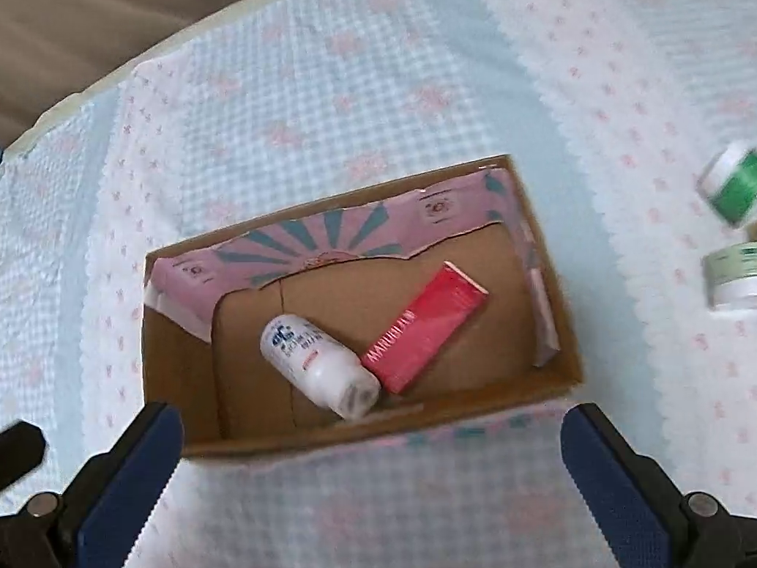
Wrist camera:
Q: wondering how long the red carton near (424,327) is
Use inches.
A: 4.0
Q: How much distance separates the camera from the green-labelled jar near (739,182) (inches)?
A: 10.9
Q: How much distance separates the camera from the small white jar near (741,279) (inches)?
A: 10.1
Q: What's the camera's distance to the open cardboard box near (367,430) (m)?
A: 0.266
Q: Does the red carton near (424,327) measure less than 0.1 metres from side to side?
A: yes
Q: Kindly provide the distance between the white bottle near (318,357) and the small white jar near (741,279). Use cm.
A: 33.9
